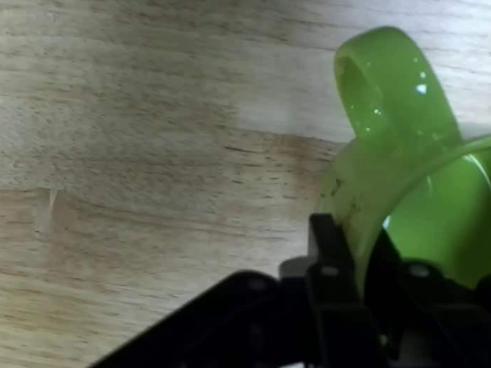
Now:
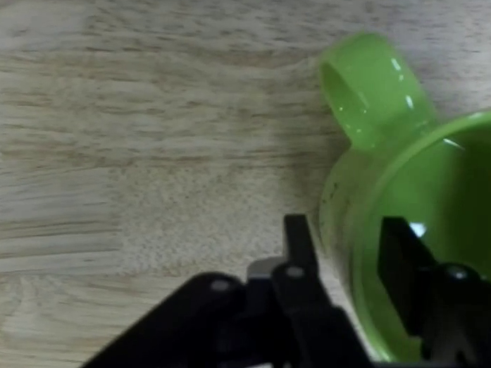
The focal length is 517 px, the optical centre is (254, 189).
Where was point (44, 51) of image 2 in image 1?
out of view
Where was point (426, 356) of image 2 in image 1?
on the gripper
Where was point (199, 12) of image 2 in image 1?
out of view
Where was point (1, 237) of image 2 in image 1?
out of view
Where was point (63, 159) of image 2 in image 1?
out of view
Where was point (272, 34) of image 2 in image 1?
out of view
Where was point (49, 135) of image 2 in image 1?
out of view
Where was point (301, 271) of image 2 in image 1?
on the gripper
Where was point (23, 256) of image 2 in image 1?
out of view
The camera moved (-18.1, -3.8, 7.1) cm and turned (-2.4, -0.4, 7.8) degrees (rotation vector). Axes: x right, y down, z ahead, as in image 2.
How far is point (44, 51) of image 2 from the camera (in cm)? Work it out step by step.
In image 1: out of view, so can't triangulate
Estimated depth ≈ 22.9 cm
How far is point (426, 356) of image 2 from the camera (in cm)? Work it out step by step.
In image 1: it moves with the camera, so can't triangulate
Estimated depth ≈ 13.1 cm
